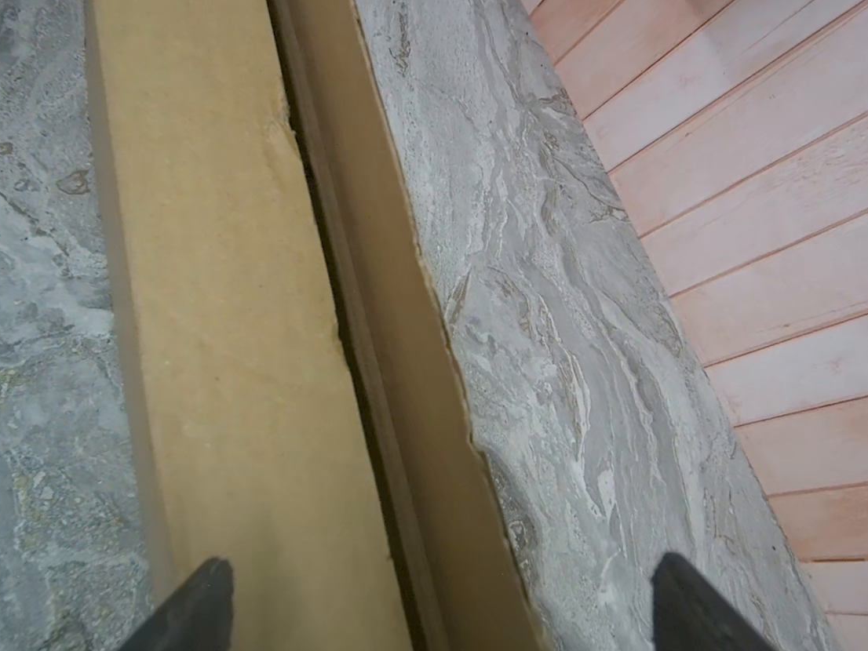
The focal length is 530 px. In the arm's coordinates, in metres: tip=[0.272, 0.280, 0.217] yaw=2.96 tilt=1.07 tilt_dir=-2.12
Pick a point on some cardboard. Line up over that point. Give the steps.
Cardboard: pixel (255, 472)
Spot straight below the gripper: (192, 590)
Gap right in the image ≈ -0.023 m (measured parallel to the ground, though from here the point appears right of the landing spot)
Gap up in the image ≈ 0.022 m
Image right, in the arm's axes = (cos(yaw), sin(yaw)) = (cos(2.96), sin(2.96)) = (-0.984, 0.181)
Image up, in the arm's axes = (-sin(yaw), cos(yaw)) = (-0.181, -0.984)
Move = gap right × image right + gap up × image up = -0.023 × (-0.984, 0.181) + 0.022 × (-0.181, -0.984) = (0.019, -0.026) m
Target = tip + move = (0.272, 0.280) + (0.019, -0.026) = (0.291, 0.254) m
Distance to move = √(0.019² + (-0.026)²) = 0.032 m
Lined up already (within 0.02 m)? 0.032 ≥ 0.02, so no
